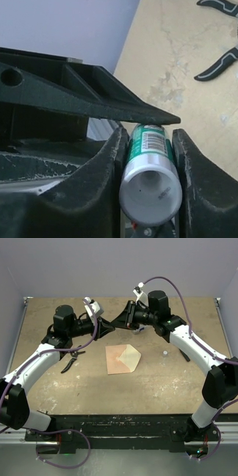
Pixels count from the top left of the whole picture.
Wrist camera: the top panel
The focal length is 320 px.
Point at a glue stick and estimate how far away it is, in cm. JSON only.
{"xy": [153, 195], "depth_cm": 9.8}
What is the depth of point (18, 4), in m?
0.613
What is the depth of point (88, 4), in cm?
67.4
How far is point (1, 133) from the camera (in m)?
0.173
